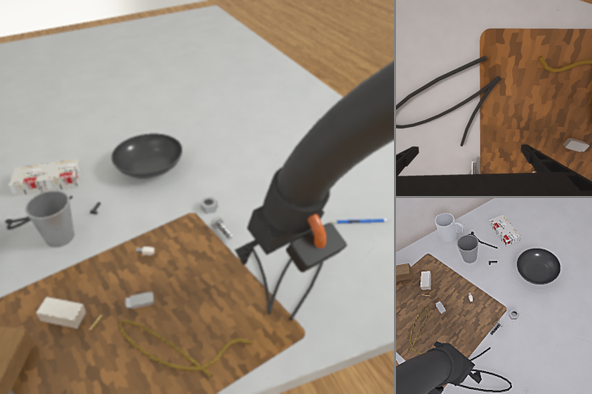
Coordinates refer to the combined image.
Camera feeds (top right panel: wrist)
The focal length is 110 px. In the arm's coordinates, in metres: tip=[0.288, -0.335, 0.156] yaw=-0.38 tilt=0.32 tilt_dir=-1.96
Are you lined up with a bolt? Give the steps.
Bolt: at (474, 167)
Where the gripper would land: (473, 105)
Offset right in the image: about -0.003 m
Offset up in the image: about -0.136 m
Image right, in the arm's axes = (cos(yaw), sin(yaw)) = (cos(-0.38), sin(-0.38)) = (0.929, -0.371)
Image up, in the arm's axes = (-sin(yaw), cos(yaw)) = (0.371, 0.929)
Move = offset right * image right + offset up * image up = -0.003 * (0.929, -0.371) + (-0.136) * (0.371, 0.929) = (-0.053, -0.125) m
New position = tip + move = (0.288, -0.335) + (-0.053, -0.125) = (0.235, -0.460) m
Length of the move = sqrt((-0.053)^2 + (-0.125)^2) = 0.136 m
Lined up (within 0.02 m)? 0.136 >= 0.02, so no
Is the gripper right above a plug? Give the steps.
Plug: at (575, 145)
Where the gripper would land: (473, 105)
Offset right in the image: about 0.194 m
Offset up in the image: about -0.084 m
Image right, in the arm's axes = (cos(yaw), sin(yaw)) = (cos(-0.38), sin(-0.38)) = (0.929, -0.371)
Image up, in the arm's axes = (-sin(yaw), cos(yaw)) = (0.371, 0.929)
Move = offset right * image right + offset up * image up = 0.194 * (0.929, -0.371) + (-0.084) * (0.371, 0.929) = (0.149, -0.150) m
New position = tip + move = (0.288, -0.335) + (0.149, -0.150) = (0.437, -0.485) m
Length of the move = sqrt(0.149^2 + (-0.150)^2) = 0.211 m
Lined up (within 0.02 m)? 0.211 >= 0.02, so no
